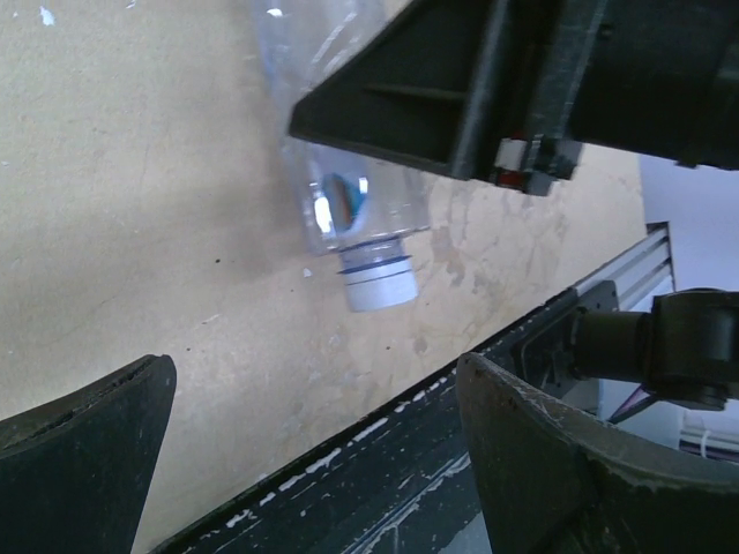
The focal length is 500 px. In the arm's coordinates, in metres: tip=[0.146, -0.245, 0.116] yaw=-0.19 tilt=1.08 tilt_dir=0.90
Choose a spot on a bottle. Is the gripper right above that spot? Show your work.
Bottle: pixel (360, 195)
Going straight down, the gripper lands at: (169, 343)
Gap right in the picture ≈ 0.066 m
Gap up in the picture ≈ 0.069 m
Picture right, in the arm's axes = (cos(yaw), sin(yaw)) = (cos(-0.19), sin(-0.19)) = (0.982, -0.189)
Picture up, in the arm's axes = (-sin(yaw), cos(yaw)) = (0.189, 0.982)
Move = gap right · picture right + gap up · picture up = 0.066 · (0.982, -0.189) + 0.069 · (0.189, 0.982) = (0.078, 0.055) m
Goal = tip + move = (0.146, -0.245) + (0.078, 0.055) = (0.224, -0.190) m
Distance to move = √(0.078² + 0.055²) = 0.095 m
Lined up (within 0.02 m)? 0.095 ≥ 0.02, so no
